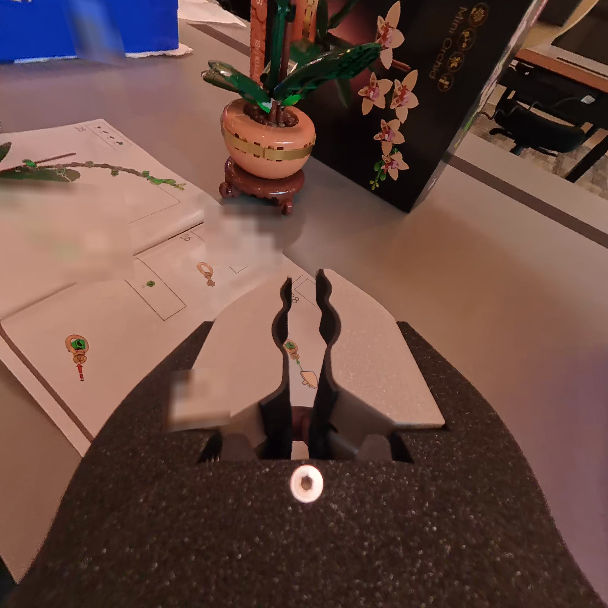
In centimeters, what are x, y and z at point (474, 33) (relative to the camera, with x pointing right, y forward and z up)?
(12.8, 19.5, 20.3)

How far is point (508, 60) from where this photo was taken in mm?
218

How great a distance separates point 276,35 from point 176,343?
0.730 feet

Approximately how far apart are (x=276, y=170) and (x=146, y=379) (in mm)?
210

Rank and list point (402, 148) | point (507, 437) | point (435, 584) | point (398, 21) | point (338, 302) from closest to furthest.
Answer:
point (435, 584), point (507, 437), point (338, 302), point (398, 21), point (402, 148)

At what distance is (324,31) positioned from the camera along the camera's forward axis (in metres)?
0.255

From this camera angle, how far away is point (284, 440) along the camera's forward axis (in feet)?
0.502

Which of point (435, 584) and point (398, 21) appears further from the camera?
point (398, 21)

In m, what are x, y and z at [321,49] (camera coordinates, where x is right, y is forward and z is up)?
(0.017, 0.264, 0.256)

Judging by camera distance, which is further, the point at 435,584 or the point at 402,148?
the point at 402,148

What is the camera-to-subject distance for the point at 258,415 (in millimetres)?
68

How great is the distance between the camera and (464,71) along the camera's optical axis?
21.0cm

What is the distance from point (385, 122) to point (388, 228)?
0.343 feet

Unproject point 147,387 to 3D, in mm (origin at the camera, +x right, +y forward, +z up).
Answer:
(-41, 72, -22)

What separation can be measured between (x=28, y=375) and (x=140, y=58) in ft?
1.686

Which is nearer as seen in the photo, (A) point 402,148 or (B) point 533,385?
(B) point 533,385

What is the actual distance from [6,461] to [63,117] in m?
0.337

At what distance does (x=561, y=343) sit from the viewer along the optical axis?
24.0 centimetres

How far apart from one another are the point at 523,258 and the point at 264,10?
393 millimetres

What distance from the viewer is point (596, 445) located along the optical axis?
0.189 meters

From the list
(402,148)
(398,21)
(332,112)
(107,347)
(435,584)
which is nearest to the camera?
(435,584)

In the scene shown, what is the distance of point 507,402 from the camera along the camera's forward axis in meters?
0.196

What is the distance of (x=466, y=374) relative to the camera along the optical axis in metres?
0.203
